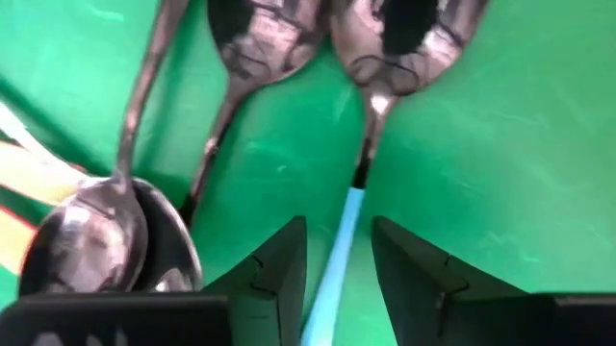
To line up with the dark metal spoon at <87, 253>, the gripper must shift left.
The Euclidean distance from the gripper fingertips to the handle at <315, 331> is 1.6 in.
